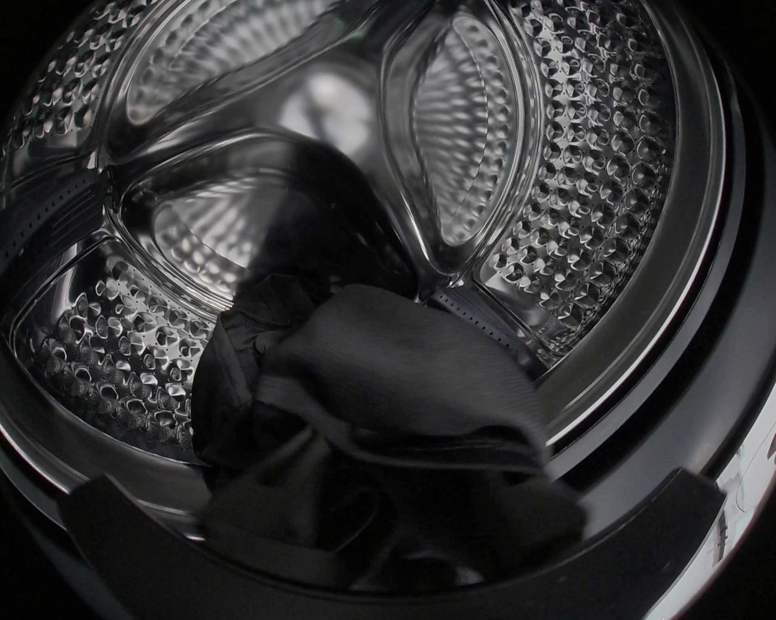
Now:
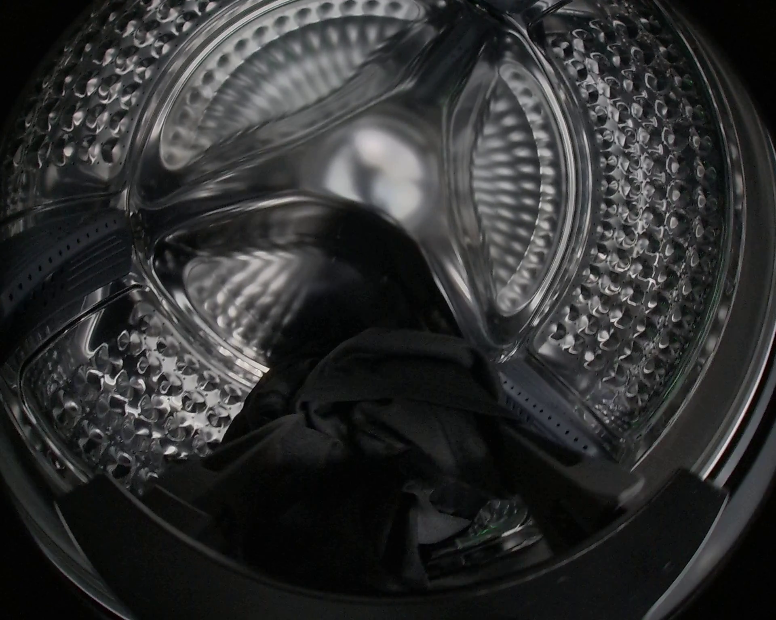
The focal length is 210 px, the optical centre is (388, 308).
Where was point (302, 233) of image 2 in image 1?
[261, 168]
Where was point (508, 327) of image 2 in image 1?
[454, 257]
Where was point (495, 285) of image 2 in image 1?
[439, 217]
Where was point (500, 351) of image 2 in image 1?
[447, 279]
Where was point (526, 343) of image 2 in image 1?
[471, 274]
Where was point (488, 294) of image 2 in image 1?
[433, 224]
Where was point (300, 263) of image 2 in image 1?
[260, 197]
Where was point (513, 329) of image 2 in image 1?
[460, 261]
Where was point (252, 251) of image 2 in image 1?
[214, 189]
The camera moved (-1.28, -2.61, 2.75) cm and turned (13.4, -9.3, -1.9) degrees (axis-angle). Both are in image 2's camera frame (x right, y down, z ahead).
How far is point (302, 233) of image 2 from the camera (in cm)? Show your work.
In image 1: (261, 168)
Lens distortion: too large to triangulate
Depth by eye ≈ 15.4 cm
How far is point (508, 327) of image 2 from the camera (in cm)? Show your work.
In image 1: (454, 257)
Lens distortion: too large to triangulate
Depth by eye ≈ 24.4 cm
